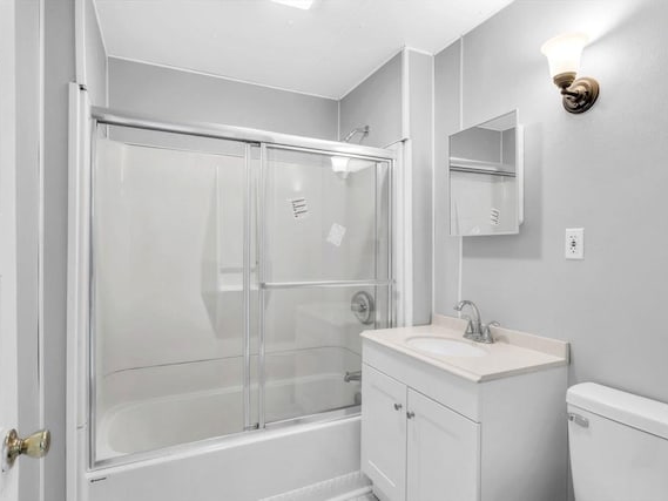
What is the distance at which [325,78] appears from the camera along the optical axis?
2560 millimetres

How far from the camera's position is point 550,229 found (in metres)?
1.52

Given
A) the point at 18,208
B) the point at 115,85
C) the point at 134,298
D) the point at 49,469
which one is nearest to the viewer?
the point at 18,208

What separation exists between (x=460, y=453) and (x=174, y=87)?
2634 millimetres

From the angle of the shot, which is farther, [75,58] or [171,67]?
[171,67]

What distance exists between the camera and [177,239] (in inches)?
78.2

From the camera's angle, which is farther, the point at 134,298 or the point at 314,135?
the point at 314,135

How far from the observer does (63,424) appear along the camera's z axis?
144 cm

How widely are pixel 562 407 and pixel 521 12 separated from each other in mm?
1696

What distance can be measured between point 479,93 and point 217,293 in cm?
176

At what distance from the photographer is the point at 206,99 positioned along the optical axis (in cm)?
255

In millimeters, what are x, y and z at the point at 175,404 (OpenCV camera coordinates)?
(-862, 838, 2014)

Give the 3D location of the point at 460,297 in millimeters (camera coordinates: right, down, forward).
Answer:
(693, 256, 1990)

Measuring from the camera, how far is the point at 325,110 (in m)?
2.90

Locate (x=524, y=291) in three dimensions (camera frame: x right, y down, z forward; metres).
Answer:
(0.85, 0.18, 1.63)

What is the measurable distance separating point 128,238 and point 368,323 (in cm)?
136

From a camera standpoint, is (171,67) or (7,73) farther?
(171,67)

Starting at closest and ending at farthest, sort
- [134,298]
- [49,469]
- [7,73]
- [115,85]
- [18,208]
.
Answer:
[7,73]
[18,208]
[49,469]
[134,298]
[115,85]

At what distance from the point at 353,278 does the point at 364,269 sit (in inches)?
3.5

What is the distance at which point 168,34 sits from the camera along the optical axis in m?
2.05

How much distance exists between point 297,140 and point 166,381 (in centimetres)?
151

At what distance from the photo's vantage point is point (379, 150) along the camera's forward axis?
2144 millimetres

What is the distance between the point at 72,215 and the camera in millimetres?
1449
